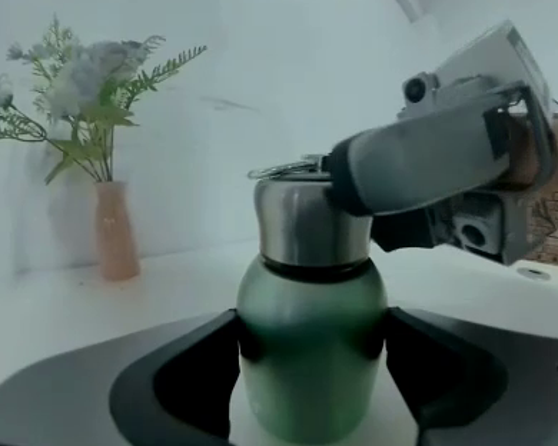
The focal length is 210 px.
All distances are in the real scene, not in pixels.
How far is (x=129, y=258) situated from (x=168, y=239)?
0.325 feet

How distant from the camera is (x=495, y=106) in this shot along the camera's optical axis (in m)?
0.05

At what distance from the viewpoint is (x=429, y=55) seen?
40.87 inches

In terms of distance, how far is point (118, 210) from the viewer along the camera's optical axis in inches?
10.09

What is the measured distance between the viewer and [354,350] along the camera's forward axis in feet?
0.30

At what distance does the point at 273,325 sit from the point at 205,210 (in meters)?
0.35

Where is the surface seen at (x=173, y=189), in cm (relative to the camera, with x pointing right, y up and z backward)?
(-18.6, 5.7, -36.4)

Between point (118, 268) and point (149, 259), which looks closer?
point (118, 268)

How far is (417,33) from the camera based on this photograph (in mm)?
1043

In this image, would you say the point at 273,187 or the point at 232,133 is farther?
the point at 232,133

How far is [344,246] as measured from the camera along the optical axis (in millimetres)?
84

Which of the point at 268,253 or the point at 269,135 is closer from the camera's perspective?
the point at 268,253

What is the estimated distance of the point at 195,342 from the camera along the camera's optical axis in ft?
0.26

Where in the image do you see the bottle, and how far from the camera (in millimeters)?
(311, 379), 93 millimeters

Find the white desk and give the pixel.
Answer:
(60, 299)

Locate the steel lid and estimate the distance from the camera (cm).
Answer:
[301,222], 8.1 cm

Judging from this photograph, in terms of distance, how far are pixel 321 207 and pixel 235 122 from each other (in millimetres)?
401

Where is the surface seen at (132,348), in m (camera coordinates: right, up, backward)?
(-0.056, -0.048, -0.070)

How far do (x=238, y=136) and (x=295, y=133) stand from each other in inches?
6.31

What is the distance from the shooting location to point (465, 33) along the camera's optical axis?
0.83 meters

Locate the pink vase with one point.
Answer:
(115, 232)
